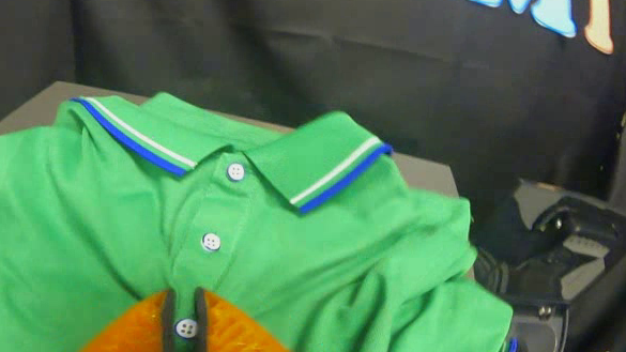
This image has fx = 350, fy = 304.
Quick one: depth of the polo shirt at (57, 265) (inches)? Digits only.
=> 5.0
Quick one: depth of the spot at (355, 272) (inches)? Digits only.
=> 6.8
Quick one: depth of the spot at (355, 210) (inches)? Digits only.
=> 7.9
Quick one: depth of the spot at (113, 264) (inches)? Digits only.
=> 5.4
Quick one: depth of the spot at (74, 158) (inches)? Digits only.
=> 6.2
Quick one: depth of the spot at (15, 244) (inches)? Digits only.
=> 4.8
